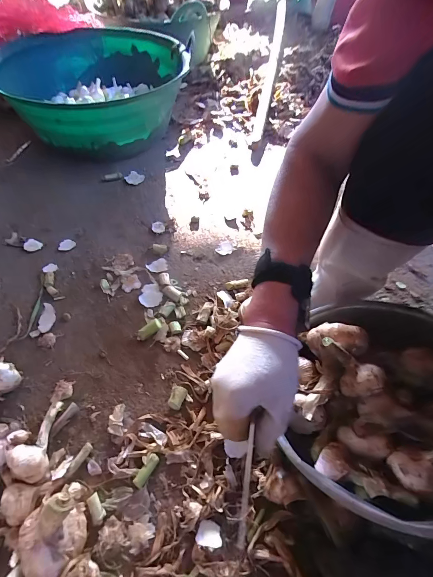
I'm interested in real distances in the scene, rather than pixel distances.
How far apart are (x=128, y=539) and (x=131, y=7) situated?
151.4 cm

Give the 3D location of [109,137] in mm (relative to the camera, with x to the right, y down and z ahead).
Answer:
(-282, -385, 763)

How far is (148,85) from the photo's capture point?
101.2 cm

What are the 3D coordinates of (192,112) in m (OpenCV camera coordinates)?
(-0.090, -0.588, 1.036)

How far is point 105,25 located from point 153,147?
51.5cm

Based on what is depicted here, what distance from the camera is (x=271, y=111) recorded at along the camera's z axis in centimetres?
101.8

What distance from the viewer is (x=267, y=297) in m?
0.291

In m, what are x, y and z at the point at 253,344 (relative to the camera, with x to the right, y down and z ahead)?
(0.033, 0.055, 0.275)

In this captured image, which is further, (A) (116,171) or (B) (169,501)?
(A) (116,171)

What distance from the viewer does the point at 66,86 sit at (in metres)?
0.992

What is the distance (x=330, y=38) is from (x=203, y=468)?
180.2cm

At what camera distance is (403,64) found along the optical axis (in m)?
0.214

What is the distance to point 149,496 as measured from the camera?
13.82 inches

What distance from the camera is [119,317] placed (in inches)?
20.46

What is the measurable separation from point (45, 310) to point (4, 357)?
0.335 ft

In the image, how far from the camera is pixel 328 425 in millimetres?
366

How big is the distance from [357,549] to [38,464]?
38.1 centimetres

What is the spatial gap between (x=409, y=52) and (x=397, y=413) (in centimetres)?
33.7

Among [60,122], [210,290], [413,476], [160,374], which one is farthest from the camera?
[60,122]

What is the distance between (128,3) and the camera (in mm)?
1097

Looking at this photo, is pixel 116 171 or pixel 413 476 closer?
pixel 413 476

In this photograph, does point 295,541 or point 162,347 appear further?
point 162,347

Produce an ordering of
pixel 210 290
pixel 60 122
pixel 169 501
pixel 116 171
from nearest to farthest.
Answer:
pixel 169 501
pixel 210 290
pixel 60 122
pixel 116 171
